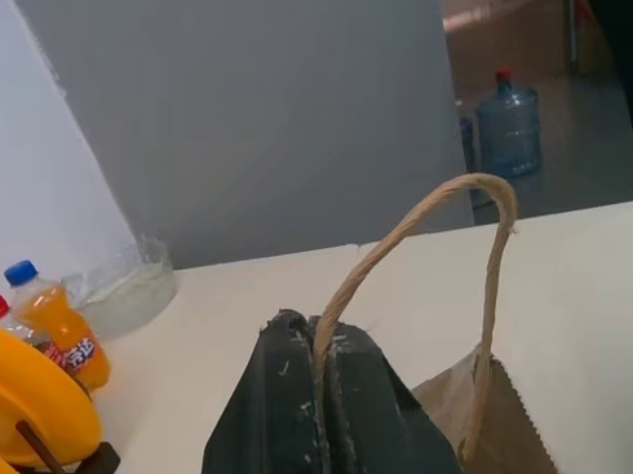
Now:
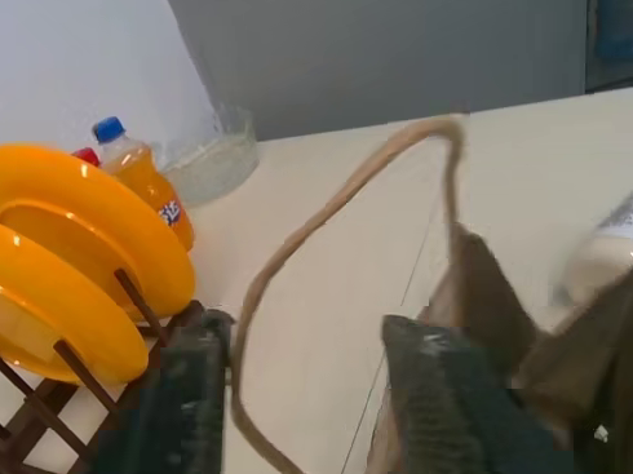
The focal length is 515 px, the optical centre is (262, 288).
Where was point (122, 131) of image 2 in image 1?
[35, 273]
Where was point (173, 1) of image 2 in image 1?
[93, 145]
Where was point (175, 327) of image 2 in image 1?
[85, 472]
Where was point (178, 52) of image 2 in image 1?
[99, 189]
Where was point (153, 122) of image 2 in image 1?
[72, 255]
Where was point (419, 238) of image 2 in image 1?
hidden
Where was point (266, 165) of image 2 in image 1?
[184, 294]
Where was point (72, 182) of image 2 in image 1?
out of view
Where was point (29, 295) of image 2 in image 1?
out of view
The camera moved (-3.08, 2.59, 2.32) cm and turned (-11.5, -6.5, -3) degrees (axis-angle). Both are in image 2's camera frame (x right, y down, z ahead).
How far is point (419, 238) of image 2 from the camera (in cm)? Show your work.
Match in image 1: hidden, so can't triangulate
Estimated depth: about 45.3 cm
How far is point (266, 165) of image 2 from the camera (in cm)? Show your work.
Match in image 1: (184, 294)
Lens distortion: small
Without the rotation = (184, 294) rotated by (11.5, 6.5, 3) degrees = (245, 187)
Shift in y = 187 - 165 = 22 px
Pixels from centre = 187 - 288 = -101 px
Depth = (focal length * move down - pixels from centre * move ahead) / shift = (515 * 2.59 - (-101) * 2.32) / 22 = (1333.85 - (-234.32)) / 22 = 1568.17 / 22 = 71.3 cm
